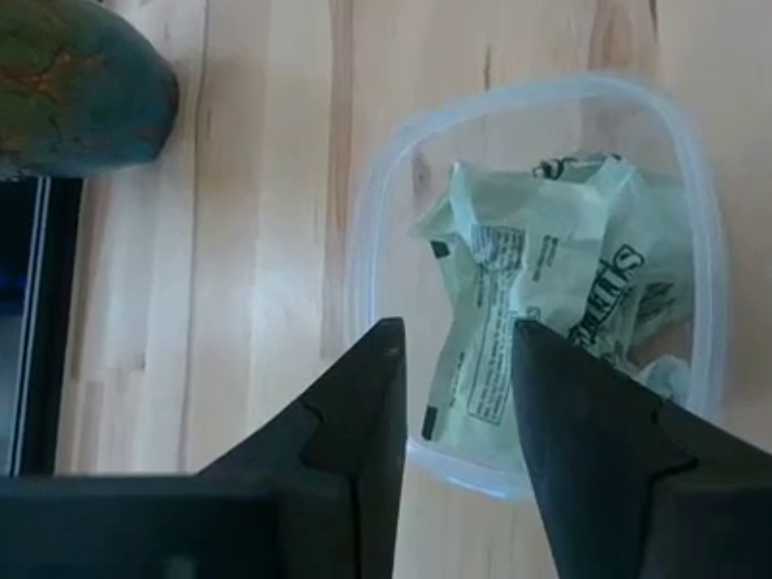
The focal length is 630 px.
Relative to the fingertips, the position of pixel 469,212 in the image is higher.
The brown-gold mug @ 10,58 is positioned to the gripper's left.
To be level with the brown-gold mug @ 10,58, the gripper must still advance 16.7 centimetres.
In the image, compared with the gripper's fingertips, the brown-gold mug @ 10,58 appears higher.
